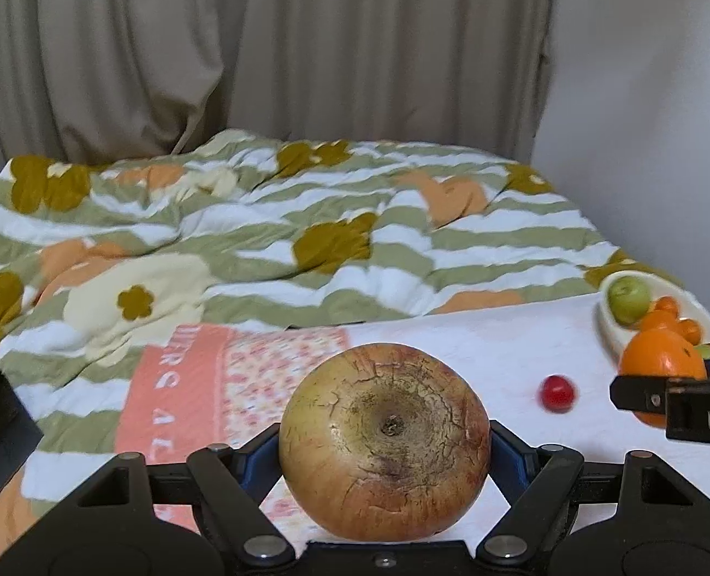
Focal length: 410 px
Estimate the distance that separates point (610, 189) and point (403, 550). Report lengths in mm. Leave out the unit.
Answer:
1278
Say the depth of point (260, 143). Report lengths in mm. Leave out the unit.
Answer:
1148
Compare the depth of point (403, 340) and point (147, 437); which is closer to the camera?
Answer:
point (147, 437)
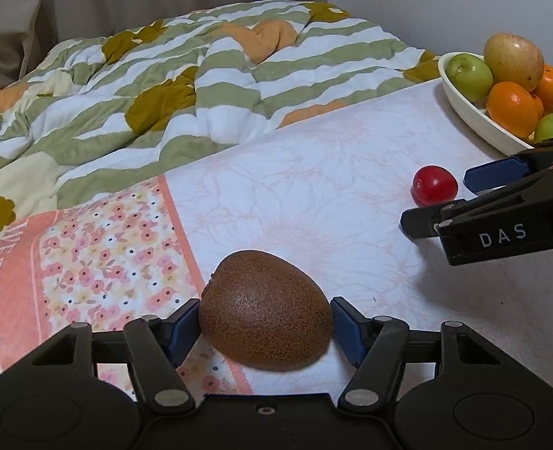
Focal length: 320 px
Estimate the distance that separates point (43, 34) and point (252, 121). Report lengths in mm. Leave out the unit.
Answer:
978
Say the depth of point (283, 89). Report lengths in mm. Leave out the unit.
Answer:
643
Compare the depth of point (252, 121) and point (389, 178); which is closer to the camera?
Answer:
point (389, 178)
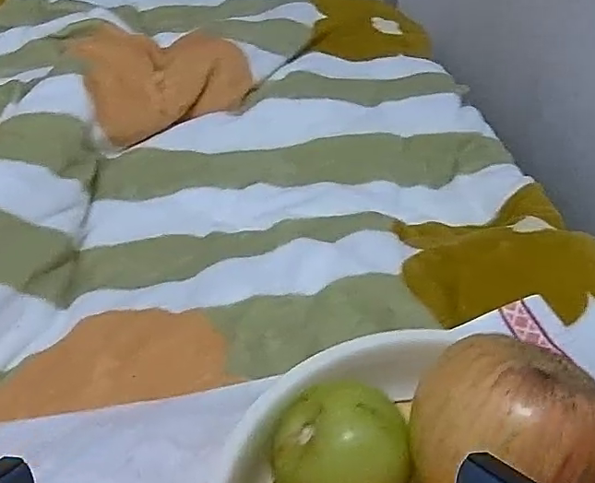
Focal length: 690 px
Estimate the distance that separates point (67, 354) and point (172, 381). Report lengths in mm. Leave out the unit.
Answer:
90
Say the depth of point (67, 354). Report lengths in mm. Leave out the unit.
Answer:
483
Compare the depth of point (328, 14) and point (172, 381); which is closer to the camera?
Answer:
point (172, 381)
